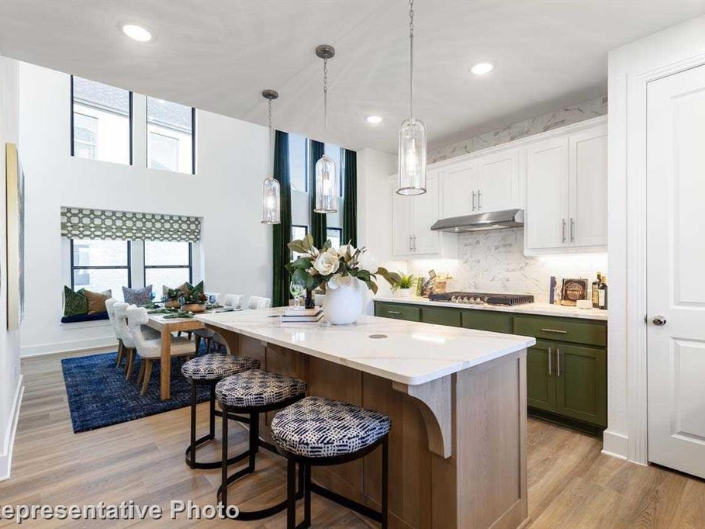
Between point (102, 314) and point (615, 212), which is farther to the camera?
point (102, 314)

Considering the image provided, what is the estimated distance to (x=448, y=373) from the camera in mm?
1248

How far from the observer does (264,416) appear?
8.57ft

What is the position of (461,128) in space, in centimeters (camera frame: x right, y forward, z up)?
(113, 388, 141)

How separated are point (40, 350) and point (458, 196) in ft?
19.4

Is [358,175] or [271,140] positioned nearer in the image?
[358,175]

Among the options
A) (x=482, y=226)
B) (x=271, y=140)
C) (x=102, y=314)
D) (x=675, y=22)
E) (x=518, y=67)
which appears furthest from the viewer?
(x=271, y=140)

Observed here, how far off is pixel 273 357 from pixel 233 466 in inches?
27.3

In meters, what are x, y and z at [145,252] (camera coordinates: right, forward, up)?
(-3.39, 6.33, 0.20)

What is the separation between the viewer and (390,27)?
2.28 meters

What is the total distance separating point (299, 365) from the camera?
2.25 meters

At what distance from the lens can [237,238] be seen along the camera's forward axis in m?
6.97

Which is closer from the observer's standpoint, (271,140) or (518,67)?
(518,67)

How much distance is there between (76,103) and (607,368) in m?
7.36

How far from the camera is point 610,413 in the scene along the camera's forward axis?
2431 millimetres

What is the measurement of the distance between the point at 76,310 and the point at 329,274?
534 centimetres

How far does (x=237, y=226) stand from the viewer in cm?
697

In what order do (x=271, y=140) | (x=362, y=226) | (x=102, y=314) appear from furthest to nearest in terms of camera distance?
(x=271, y=140) > (x=102, y=314) > (x=362, y=226)

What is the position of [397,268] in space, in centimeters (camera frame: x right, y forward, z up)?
(57, 470, -5)

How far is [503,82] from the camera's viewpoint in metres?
2.89

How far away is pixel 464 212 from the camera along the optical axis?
3.80m

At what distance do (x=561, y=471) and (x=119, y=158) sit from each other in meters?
6.86

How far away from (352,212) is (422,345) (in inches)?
260
